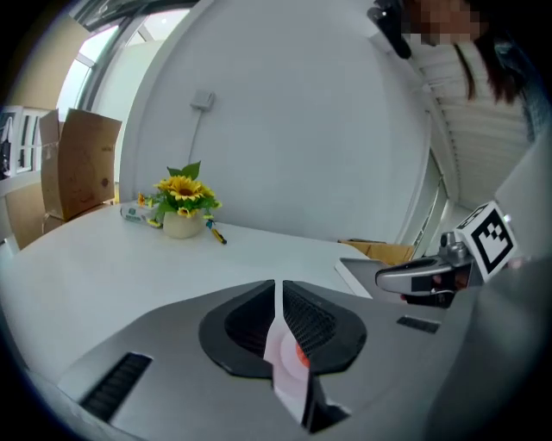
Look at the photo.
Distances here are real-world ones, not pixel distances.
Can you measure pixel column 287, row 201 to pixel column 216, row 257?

43.7 cm

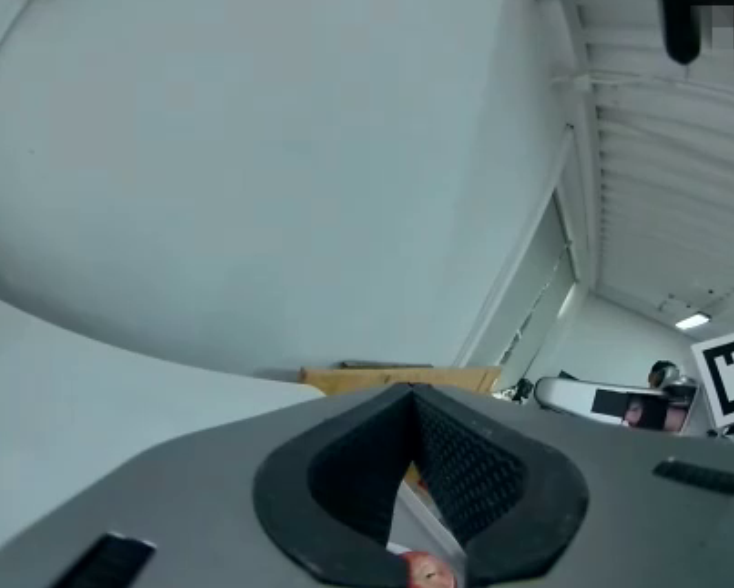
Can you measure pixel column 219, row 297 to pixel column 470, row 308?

113.8 cm

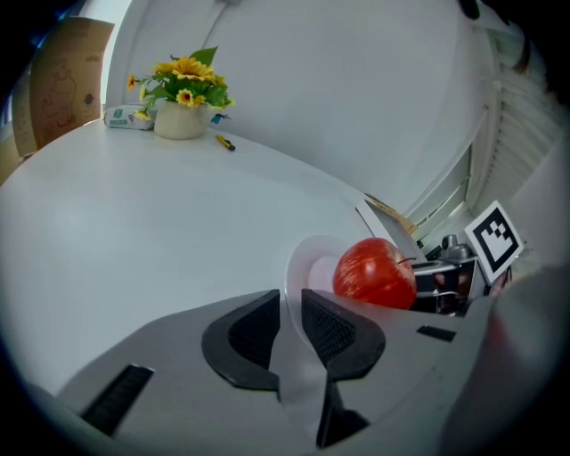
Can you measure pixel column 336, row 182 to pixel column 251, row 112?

39.8 cm

